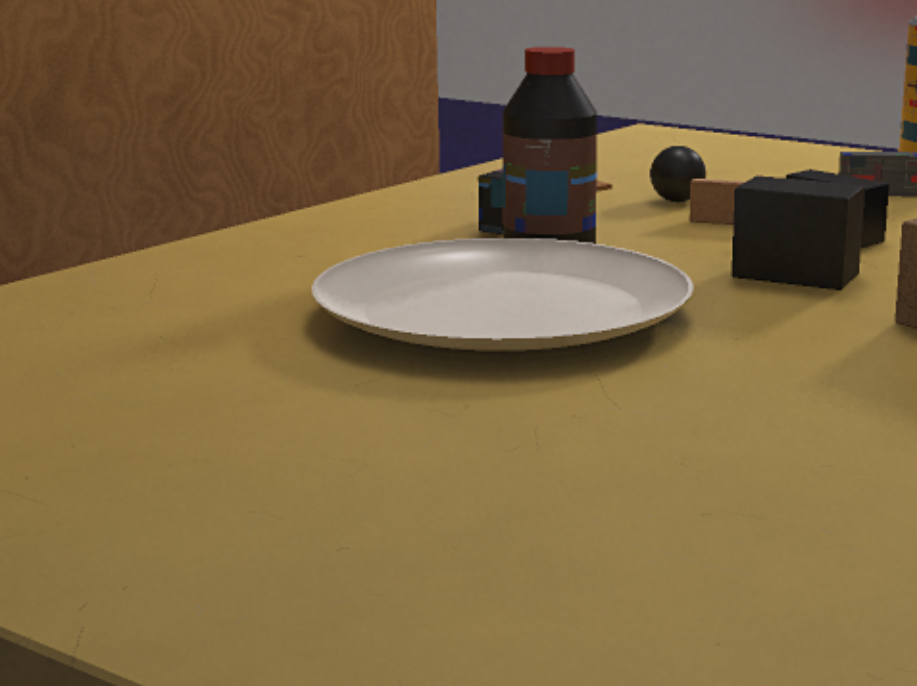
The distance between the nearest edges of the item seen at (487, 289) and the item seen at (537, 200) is 2.4 centimetres.
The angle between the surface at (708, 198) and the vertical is 0°.
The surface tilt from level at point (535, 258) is 25°.
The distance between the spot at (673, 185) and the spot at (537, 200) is 17.4 centimetres.
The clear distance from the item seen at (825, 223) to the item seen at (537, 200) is 9.7 centimetres.
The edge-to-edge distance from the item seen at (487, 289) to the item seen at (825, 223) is 5.2 centimetres.
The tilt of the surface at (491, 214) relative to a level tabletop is 90°.
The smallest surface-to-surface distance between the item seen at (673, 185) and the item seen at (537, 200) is 11.6 centimetres.
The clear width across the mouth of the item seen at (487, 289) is 19.3 centimetres.
